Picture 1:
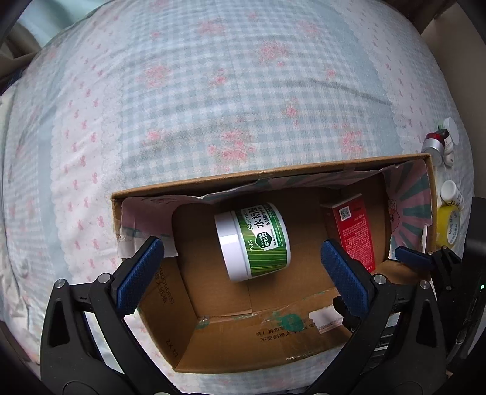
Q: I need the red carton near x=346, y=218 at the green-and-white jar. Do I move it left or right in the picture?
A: left
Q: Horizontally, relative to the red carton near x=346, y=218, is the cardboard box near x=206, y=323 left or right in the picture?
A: left
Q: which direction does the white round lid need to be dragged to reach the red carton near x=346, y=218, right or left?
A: right
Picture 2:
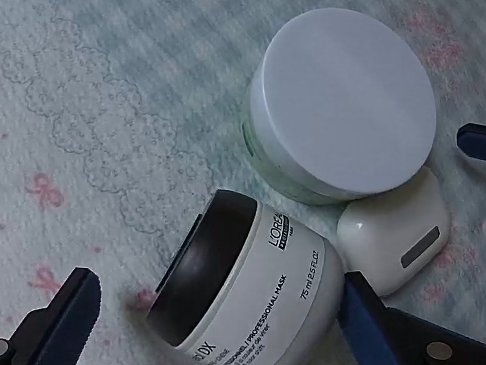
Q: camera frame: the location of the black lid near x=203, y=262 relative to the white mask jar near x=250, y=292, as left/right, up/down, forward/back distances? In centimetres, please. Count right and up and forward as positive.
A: (-1.2, 0.7, 0.2)
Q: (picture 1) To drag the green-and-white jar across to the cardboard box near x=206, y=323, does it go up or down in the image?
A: down
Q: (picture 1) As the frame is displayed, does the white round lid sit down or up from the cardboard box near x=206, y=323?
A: up
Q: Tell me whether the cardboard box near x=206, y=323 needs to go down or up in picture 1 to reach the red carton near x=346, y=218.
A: up
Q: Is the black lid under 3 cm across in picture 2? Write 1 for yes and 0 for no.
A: 1
